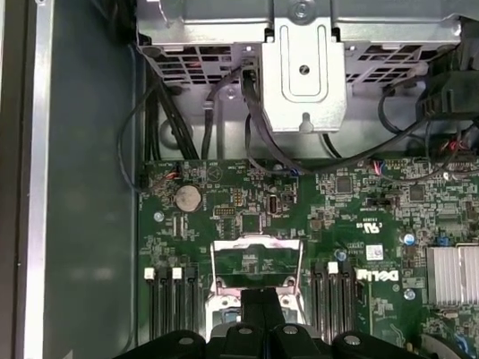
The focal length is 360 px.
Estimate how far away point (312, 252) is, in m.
0.277
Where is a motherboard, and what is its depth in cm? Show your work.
Location: (397, 261)
Endpoints: (331, 338), (336, 170)
Span in pixels = sqrt((336 - 331)^2 + (338 - 170)^2) = 168 px
True span ≈ 12.8 cm
Distance = focal length * true span / span in pixels = 360 * 12.8 / 168 = 27.4 cm
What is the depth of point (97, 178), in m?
0.197
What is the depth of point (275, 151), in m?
0.225
